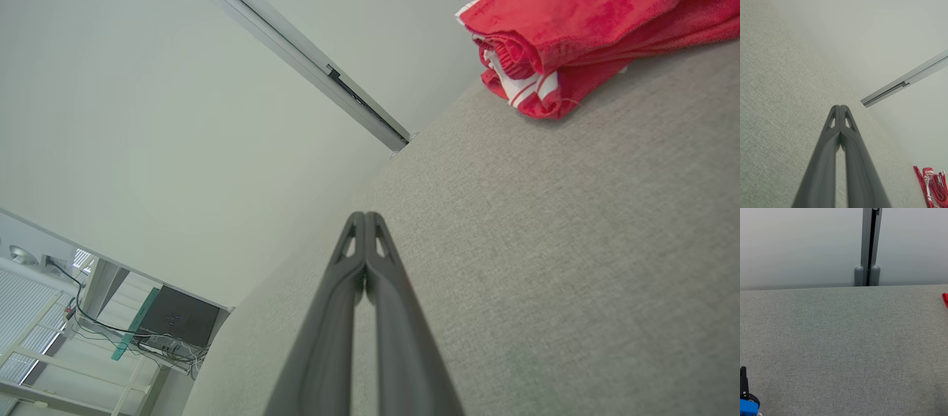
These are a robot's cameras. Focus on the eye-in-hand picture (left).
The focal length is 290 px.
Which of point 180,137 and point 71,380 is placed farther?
point 71,380

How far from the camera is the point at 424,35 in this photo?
586mm

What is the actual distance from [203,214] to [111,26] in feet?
1.69

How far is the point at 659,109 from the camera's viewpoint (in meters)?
0.16

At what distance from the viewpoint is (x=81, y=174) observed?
0.79 m

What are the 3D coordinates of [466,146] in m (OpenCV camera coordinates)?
(0.102, -0.059, 0.295)

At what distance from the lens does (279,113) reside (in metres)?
0.69

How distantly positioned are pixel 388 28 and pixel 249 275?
0.93m

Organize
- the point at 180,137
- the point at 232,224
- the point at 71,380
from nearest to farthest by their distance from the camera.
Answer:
the point at 180,137 < the point at 232,224 < the point at 71,380

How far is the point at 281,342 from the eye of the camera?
0.36m

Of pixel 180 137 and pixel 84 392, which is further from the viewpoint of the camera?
pixel 84 392

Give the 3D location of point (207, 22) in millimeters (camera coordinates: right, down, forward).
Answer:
(-325, -368, 568)

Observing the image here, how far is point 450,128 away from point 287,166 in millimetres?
529

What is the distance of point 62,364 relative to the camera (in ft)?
6.78

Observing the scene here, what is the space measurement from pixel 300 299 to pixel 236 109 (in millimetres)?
515

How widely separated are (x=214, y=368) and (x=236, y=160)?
493 mm

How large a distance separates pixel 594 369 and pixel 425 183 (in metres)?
0.21

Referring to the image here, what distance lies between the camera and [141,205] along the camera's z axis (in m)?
0.85

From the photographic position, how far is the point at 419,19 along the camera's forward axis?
0.57 metres

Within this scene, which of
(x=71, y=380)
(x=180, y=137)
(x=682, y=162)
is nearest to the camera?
(x=682, y=162)

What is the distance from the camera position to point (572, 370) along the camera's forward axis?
5.19 inches

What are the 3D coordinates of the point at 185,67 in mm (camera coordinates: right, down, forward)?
(-407, -300, 620)

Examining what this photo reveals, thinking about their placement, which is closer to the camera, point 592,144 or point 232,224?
point 592,144
